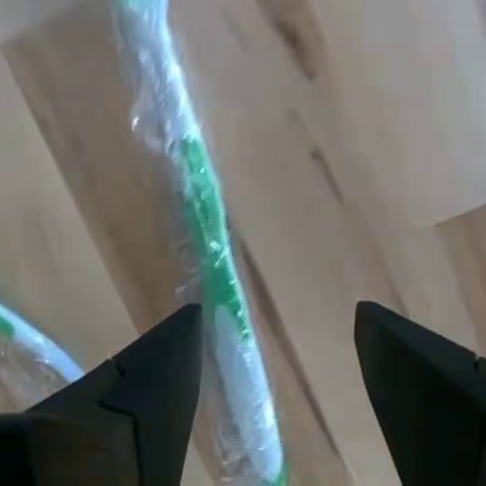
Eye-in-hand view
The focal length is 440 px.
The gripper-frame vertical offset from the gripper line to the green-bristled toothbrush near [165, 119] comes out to 4.4cm up.
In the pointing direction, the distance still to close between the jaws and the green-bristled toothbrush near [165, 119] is 3.9cm.
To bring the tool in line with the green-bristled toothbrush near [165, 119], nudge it left.
